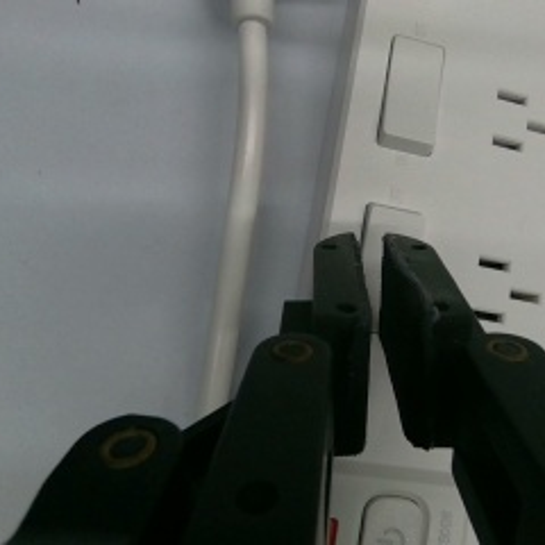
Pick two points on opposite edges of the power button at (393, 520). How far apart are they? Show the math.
Physical size ≈ 1.3 cm
Endpoints: (364, 520), (425, 520)
Size in pixels = 425 − 364 = 61 px
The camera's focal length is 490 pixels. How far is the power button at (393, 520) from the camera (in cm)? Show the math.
Distance = focal length × physical size ÷ size in pixels = 490 × 1.3 ÷ 61 = 10.4 cm
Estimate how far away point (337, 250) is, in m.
0.092
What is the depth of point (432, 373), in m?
0.075
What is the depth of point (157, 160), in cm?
13.1
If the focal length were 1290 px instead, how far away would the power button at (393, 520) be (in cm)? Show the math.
Distance = focal length × physical size ÷ size in pixels = 1290 × 1.3 ÷ 61 = 27.5 cm
